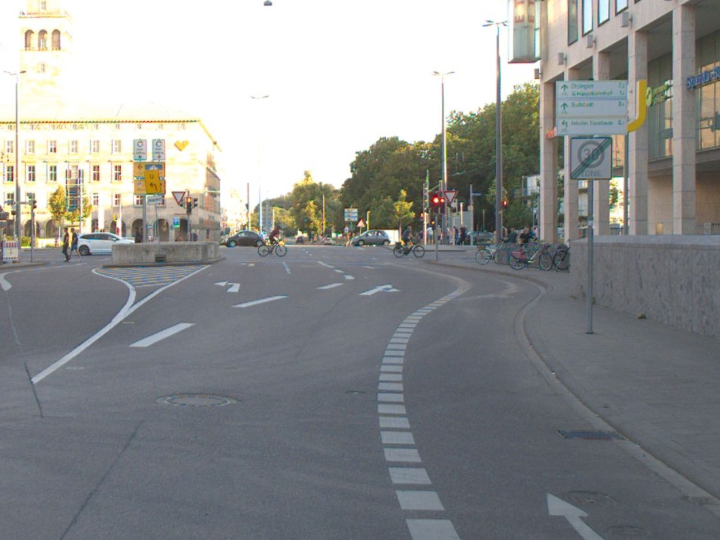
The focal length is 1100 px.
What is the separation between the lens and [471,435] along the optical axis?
8.94 m

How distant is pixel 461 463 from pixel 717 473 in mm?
1677

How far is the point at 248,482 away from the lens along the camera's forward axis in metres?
7.10

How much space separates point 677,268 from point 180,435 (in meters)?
10.5

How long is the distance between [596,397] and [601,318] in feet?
24.9

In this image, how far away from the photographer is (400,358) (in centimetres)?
1380

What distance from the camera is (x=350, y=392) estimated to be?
11.1 m

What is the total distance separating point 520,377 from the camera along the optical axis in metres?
12.5

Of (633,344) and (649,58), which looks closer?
(633,344)

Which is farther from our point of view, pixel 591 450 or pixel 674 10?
pixel 674 10

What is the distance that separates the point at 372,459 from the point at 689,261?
994cm

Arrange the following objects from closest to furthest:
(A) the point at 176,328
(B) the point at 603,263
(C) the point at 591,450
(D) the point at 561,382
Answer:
(C) the point at 591,450 → (D) the point at 561,382 → (A) the point at 176,328 → (B) the point at 603,263

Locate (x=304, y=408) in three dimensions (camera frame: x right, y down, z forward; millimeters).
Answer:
(-508, 1209, 10068)

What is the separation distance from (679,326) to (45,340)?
9344 millimetres

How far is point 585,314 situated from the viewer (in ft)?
62.7

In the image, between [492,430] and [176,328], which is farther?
[176,328]

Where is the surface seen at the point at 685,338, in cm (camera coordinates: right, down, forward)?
(446, 89, 1558)

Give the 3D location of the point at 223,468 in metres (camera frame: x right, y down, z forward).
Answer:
(-0.93, 1.28, 7.40)

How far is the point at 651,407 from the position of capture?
1036 cm

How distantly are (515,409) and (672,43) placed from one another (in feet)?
136

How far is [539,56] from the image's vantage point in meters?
60.9

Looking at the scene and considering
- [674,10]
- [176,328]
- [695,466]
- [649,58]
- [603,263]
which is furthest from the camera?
[649,58]

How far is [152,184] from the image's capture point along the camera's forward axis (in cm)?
4345
